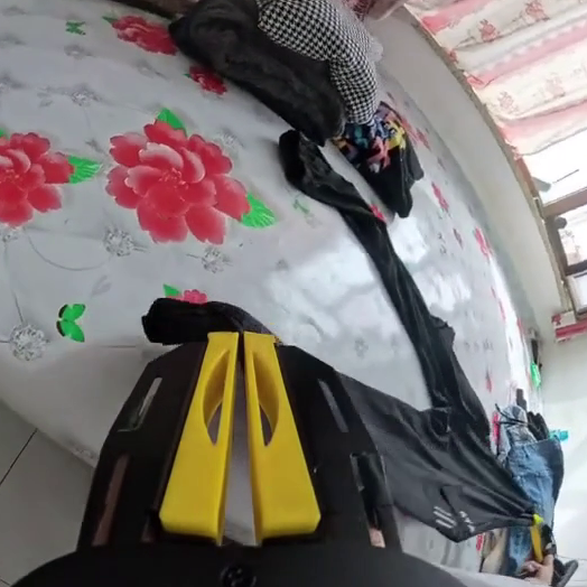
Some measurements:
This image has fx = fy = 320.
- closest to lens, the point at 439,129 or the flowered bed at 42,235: The flowered bed at 42,235
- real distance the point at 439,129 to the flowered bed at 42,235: 2171 mm
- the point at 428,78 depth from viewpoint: 1581 mm
